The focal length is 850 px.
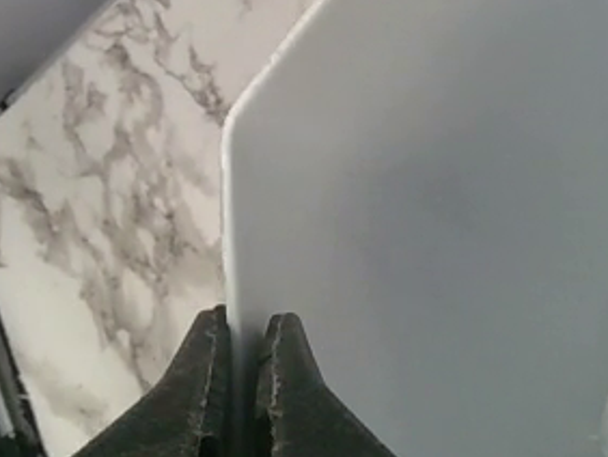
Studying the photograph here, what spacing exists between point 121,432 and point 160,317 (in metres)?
0.46

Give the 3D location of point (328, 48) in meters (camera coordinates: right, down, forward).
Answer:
(0.005, -0.036, 0.166)

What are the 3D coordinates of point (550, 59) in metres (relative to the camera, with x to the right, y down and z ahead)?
(0.061, -0.042, 0.207)

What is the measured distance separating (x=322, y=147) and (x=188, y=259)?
37.5 cm

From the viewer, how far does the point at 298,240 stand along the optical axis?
16.7cm

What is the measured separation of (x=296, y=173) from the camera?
0.17 metres

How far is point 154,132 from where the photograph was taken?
0.58 m

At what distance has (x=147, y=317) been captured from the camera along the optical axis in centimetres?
54.3

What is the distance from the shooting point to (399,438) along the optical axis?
19.8 centimetres

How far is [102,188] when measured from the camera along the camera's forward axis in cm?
58.8

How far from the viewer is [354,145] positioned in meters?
0.18

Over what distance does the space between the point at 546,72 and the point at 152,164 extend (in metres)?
0.40

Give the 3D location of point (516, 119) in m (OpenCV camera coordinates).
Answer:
(0.053, -0.027, 0.212)

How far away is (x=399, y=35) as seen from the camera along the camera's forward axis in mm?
177

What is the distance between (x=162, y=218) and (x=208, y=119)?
0.07m

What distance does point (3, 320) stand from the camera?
1.997ft
